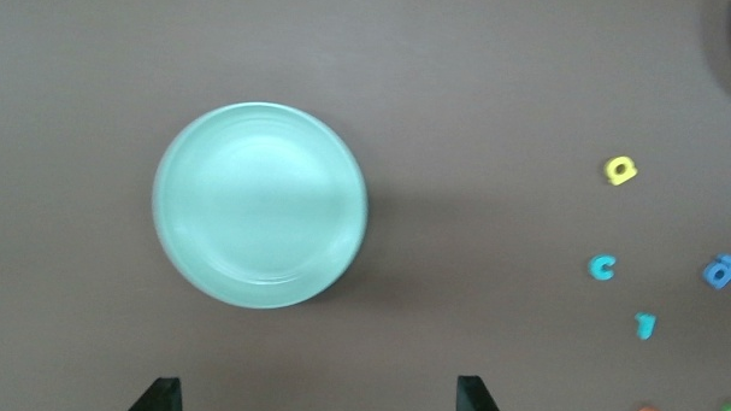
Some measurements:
Operator: For the fingertips to meet the green plate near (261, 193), what sideways, vertical and forward/back shift is required?
(a) 0.076 m to the right, 0.053 m up and 0.300 m forward
(b) 0.076 m to the left, 0.053 m down and 0.300 m forward
(c) 0.076 m to the left, 0.053 m up and 0.300 m forward
(d) 0.076 m to the right, 0.053 m down and 0.300 m forward
Robot: c
